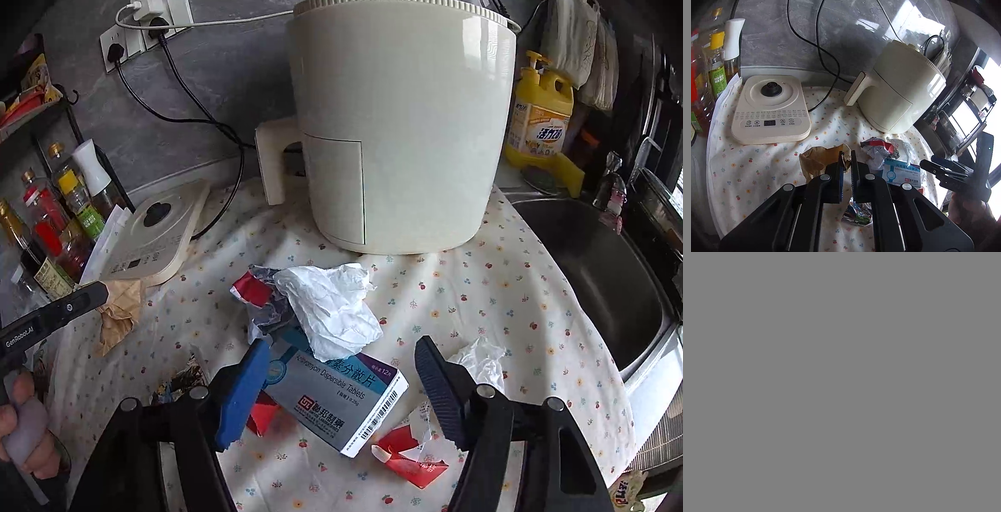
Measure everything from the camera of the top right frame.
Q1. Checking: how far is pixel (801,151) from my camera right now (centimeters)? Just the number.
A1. 20.6

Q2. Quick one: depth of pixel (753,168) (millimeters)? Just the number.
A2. 142

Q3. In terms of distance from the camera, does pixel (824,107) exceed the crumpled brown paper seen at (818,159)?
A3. Yes

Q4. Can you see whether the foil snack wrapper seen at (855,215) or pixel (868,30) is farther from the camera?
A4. pixel (868,30)

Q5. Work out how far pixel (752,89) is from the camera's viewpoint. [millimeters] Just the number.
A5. 221

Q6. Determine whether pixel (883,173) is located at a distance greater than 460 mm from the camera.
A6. No

